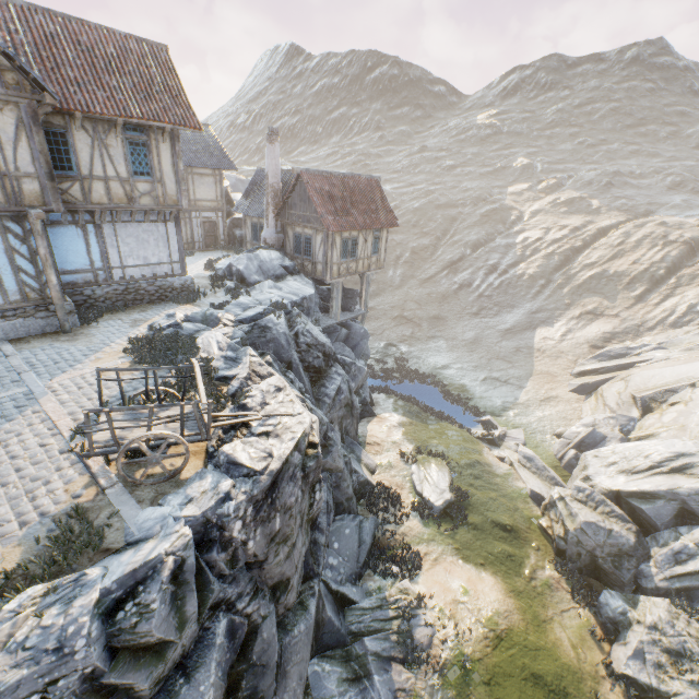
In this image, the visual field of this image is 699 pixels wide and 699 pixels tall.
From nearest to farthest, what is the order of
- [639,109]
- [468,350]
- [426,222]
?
[468,350], [426,222], [639,109]

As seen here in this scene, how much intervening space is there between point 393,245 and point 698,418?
3878 centimetres

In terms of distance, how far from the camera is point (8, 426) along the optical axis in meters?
7.87

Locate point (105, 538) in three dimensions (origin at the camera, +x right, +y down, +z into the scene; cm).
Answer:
(-396, 307, 567)

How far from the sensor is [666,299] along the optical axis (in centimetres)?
3275

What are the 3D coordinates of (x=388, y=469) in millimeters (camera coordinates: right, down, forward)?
(2000, 6170, 18031)

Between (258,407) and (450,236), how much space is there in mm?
48882

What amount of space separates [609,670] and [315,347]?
50.8 ft

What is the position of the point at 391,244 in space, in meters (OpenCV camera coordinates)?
(6.08, -15.24, 50.53)

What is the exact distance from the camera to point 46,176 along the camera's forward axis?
10.8m

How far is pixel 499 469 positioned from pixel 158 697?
62.4 ft

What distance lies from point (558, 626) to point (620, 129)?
97.9 metres

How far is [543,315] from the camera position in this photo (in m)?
36.5

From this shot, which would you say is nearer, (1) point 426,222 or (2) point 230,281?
(2) point 230,281

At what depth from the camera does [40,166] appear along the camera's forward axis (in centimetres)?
1064

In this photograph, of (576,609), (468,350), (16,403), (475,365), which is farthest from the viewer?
(468,350)

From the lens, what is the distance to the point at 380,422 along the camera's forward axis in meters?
22.8

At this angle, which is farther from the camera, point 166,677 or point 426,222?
point 426,222

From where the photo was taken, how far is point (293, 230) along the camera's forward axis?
22.0m

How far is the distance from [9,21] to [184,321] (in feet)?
34.4

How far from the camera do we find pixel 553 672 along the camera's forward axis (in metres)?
10.6

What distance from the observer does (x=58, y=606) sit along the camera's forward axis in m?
4.63

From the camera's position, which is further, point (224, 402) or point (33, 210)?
point (33, 210)
